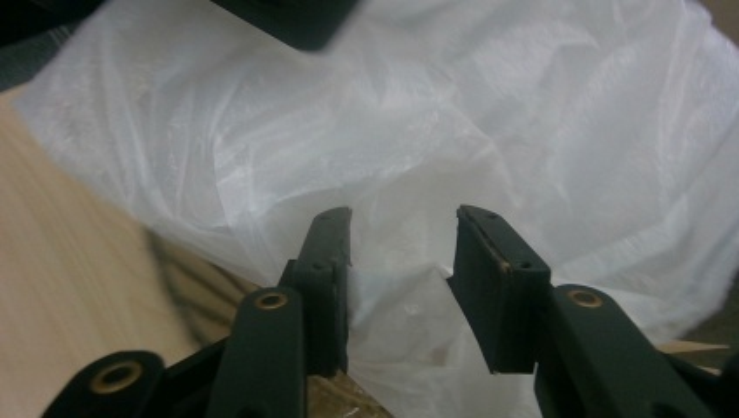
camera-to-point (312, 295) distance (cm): 7.6
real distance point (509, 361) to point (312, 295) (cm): 4.5
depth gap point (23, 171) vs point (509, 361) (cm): 19.1
